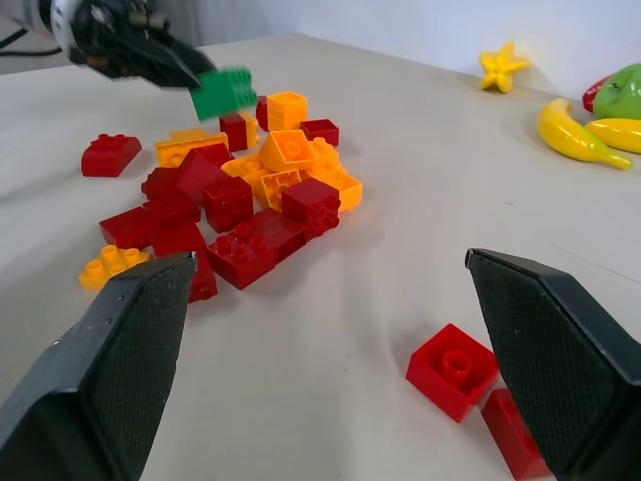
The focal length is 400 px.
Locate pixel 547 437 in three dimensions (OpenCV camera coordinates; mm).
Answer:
(42, 36, 71)

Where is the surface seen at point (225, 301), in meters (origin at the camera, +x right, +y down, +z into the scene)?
(-0.052, 0.036, 0.234)

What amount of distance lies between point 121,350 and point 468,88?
0.645 meters

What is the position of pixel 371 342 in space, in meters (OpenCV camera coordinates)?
(0.030, 0.055, 0.212)

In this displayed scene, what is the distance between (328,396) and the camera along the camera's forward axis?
0.609ft

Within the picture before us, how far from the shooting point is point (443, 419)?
0.177 meters

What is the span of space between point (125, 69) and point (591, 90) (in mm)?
543

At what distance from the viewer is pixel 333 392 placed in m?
0.187

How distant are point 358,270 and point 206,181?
0.424ft

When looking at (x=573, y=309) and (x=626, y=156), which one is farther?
(x=626, y=156)

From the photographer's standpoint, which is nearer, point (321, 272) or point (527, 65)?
point (321, 272)

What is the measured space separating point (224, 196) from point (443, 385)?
18.0cm

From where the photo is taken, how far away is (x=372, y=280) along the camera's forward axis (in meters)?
0.252

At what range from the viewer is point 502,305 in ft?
0.283

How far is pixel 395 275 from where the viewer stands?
256 mm

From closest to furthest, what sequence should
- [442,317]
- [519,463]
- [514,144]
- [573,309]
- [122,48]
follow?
1. [573,309]
2. [519,463]
3. [442,317]
4. [122,48]
5. [514,144]

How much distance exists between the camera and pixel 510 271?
8.3 centimetres

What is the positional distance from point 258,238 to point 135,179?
0.161m

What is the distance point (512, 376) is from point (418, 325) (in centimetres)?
14.1

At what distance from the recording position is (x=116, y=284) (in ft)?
0.244

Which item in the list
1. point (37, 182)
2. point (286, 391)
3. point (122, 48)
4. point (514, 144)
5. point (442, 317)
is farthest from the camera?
point (514, 144)

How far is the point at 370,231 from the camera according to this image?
0.294 m

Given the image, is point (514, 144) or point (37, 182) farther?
point (514, 144)
